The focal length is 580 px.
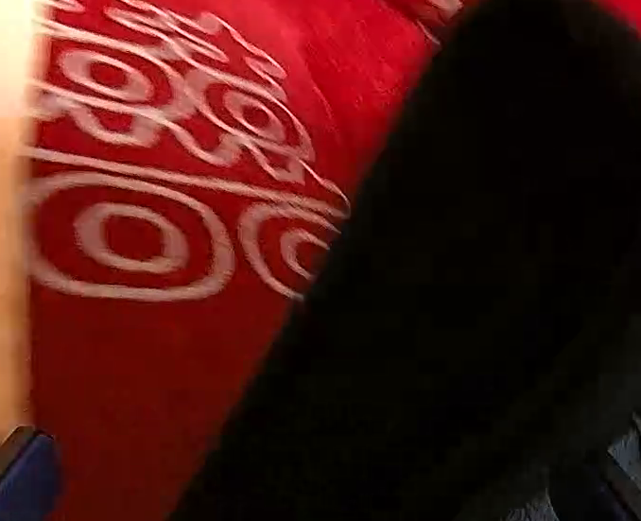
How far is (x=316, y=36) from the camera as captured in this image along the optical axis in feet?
1.152

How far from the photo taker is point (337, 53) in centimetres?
36.3

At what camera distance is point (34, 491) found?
0.318 ft

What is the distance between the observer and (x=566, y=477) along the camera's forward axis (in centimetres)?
9.9

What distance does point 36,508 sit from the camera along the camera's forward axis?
0.320 feet

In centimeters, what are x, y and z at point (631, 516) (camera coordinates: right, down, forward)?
(5.0, 4.1, 7.8)

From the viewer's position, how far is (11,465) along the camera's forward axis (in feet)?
0.296

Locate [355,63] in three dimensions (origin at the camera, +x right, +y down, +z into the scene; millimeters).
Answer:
(24, -132, 374)

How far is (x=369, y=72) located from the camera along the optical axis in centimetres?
37.9

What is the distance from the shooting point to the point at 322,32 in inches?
14.44

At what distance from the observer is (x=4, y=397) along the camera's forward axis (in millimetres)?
132
